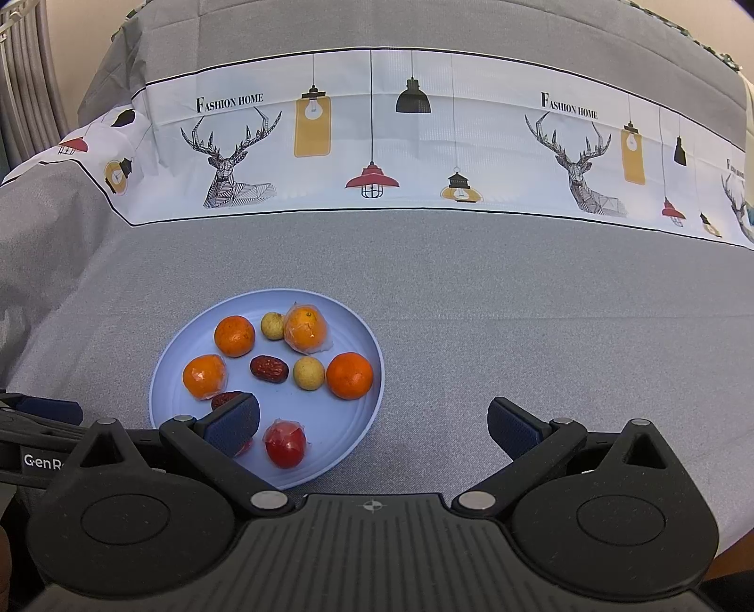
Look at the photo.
Operator: I'd like the distance from the camera to the blue bowl @ 336,426. Answer in a sentence.
Robot: In this image, the depth of the blue bowl @ 336,426 is roughly 0.256 metres.
Operator: Tell me the width of the orange fruit @ 349,373 in the real world. Answer in a sentence.
Robot: To fit around the orange fruit @ 349,373, the fingers should spread 0.036 metres.
Operator: Estimate the true distance between the blue bowl @ 336,426 and the red tomato @ 283,436. Answer in a sentence.
Robot: The direct distance between the blue bowl @ 336,426 and the red tomato @ 283,436 works out to 0.046 metres.
